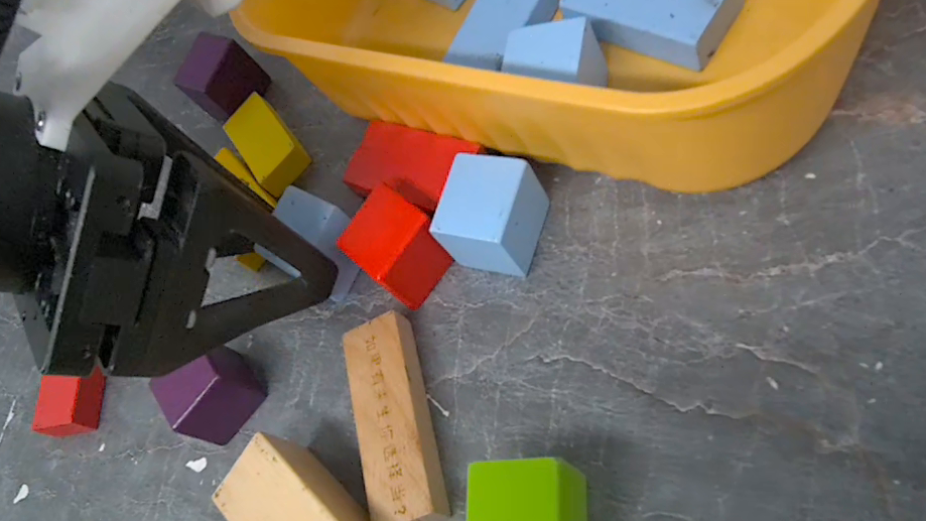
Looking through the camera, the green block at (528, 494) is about twenty centimetres away.
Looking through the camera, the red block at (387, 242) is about twenty-five centimetres away.
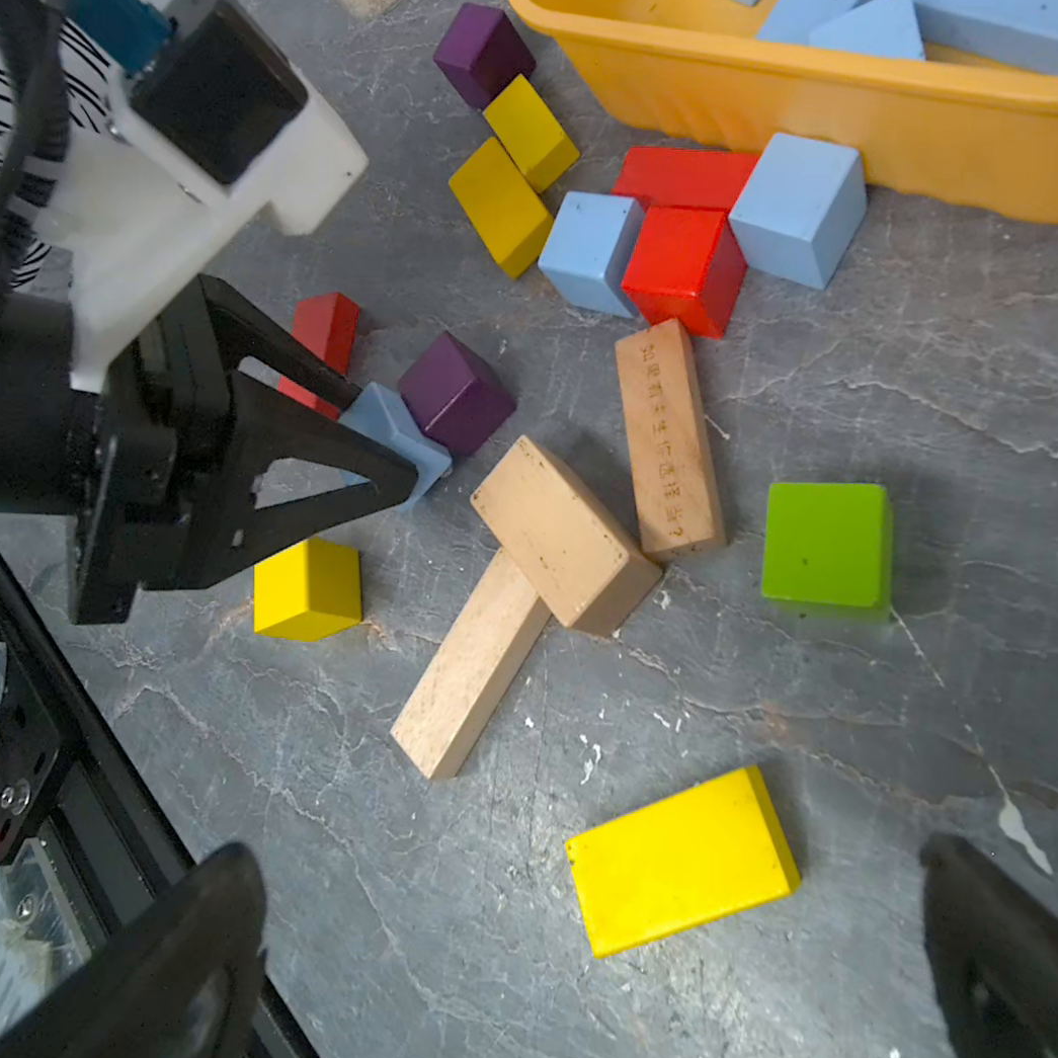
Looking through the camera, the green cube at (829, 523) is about eighteen centimetres away.
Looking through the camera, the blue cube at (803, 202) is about twenty-one centimetres away.
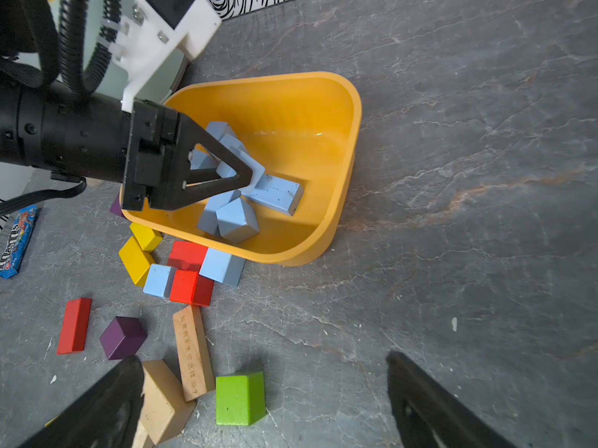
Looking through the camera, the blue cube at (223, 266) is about twenty-four centimetres away.
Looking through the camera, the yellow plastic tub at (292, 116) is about twenty-seven centimetres away.
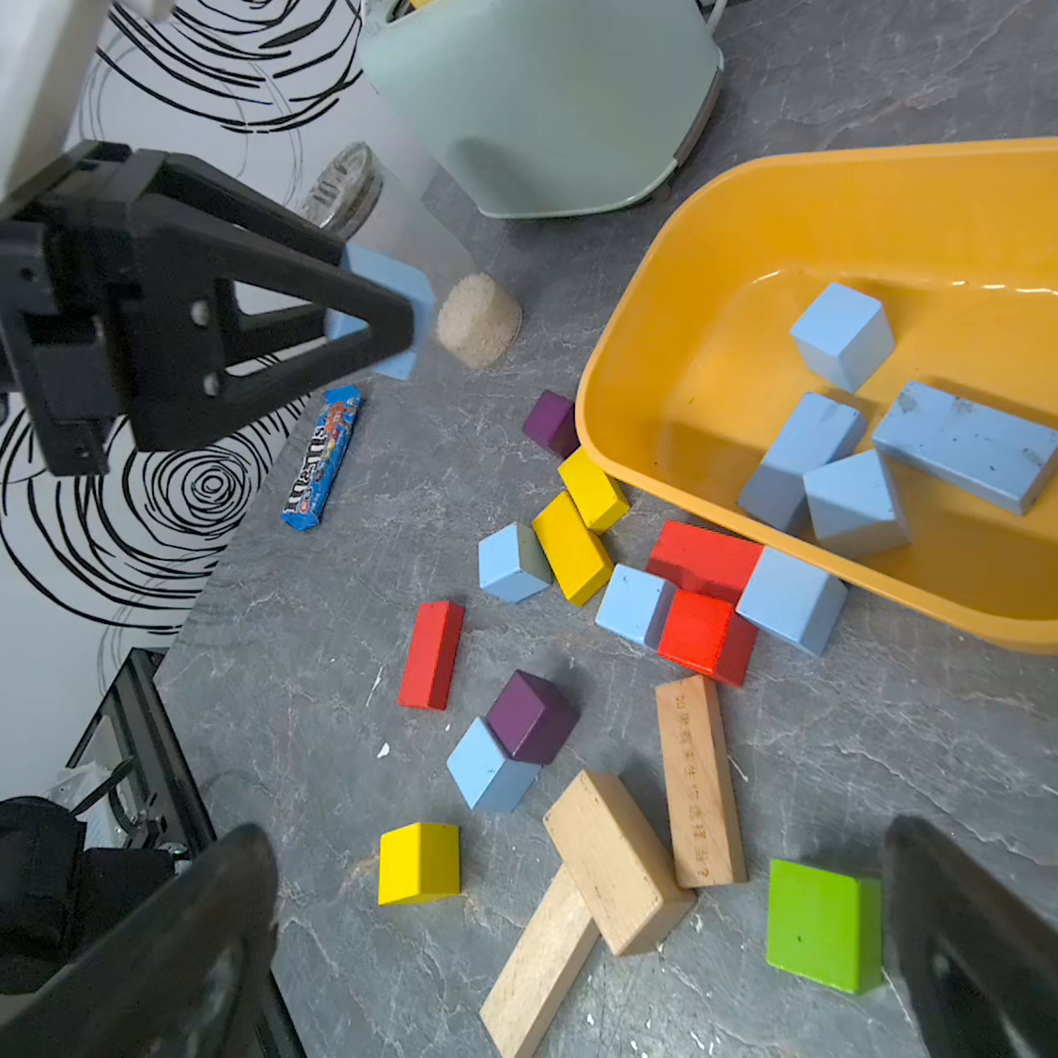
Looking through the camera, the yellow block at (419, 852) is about thirty-one centimetres away.
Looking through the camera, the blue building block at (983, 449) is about twenty-four centimetres away.
